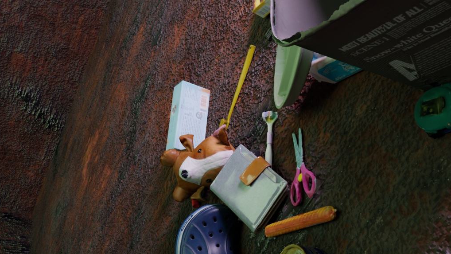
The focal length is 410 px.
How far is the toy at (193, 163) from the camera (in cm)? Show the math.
Edge pixels: (161, 164), (229, 141)
Physical size ≈ 14.2 cm
Apparent size = √((229 − 161)² + (164 − 141)²) = 72 px
Depth = focal length × physical size / apparent size = 410 × 14.2 / 72 = 80.9 cm
